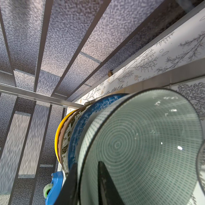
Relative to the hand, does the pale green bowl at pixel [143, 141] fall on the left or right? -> Right
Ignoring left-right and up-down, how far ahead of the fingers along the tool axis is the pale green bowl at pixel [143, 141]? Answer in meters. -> 0.03 meters
